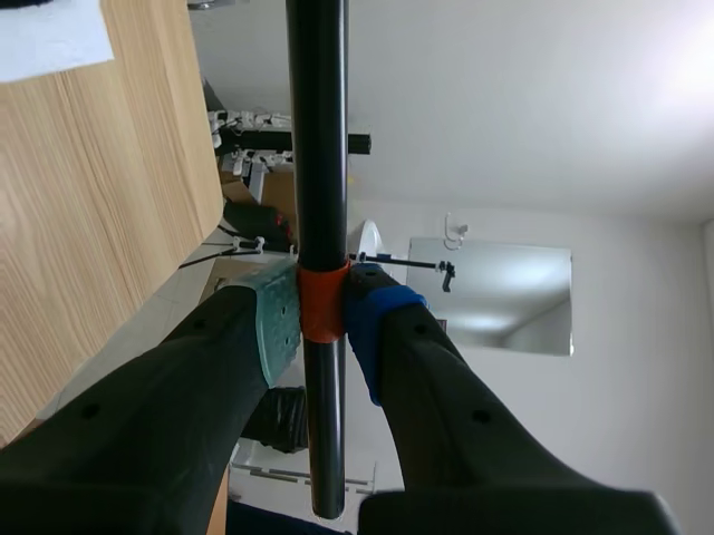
1. Where in the image can you see a wall?
(580, 100)
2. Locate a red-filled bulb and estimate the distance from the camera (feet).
No red-filled bulb in view, so I can't say.
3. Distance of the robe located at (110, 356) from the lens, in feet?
I'd need a view that shows the robe, and this one doesn't.
